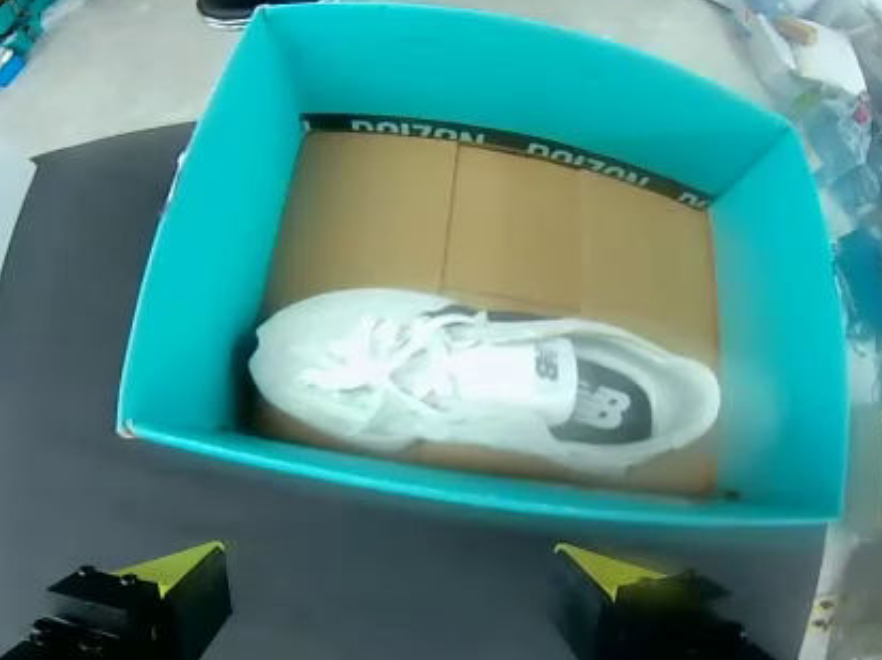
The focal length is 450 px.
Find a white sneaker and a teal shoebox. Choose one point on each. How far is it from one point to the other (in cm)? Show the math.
White sneaker: at (389, 368), depth ≈ 24.0 cm
Teal shoebox: at (317, 63), depth ≈ 26.8 cm
Offset in the image plane ≈ 23.9 cm
Depth offset = 26.8 - 24.0 = 2.8 cm
Straight-line distance = √(offset in the image plane² + depth offset²) = √(23.9² + 2.8²) = 24.1 cm
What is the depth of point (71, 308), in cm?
35.5
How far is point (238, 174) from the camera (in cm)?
25.2
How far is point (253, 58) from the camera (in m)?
0.223
